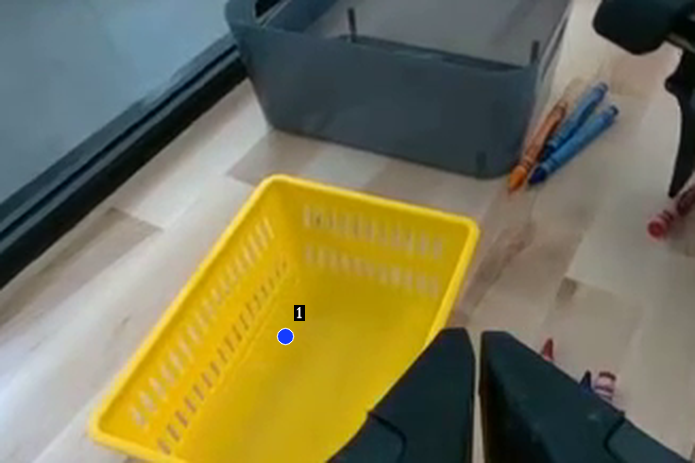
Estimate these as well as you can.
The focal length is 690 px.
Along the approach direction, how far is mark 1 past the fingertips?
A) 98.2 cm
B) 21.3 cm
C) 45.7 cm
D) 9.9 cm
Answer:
B
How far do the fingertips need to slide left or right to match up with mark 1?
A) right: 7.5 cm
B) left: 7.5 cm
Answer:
B
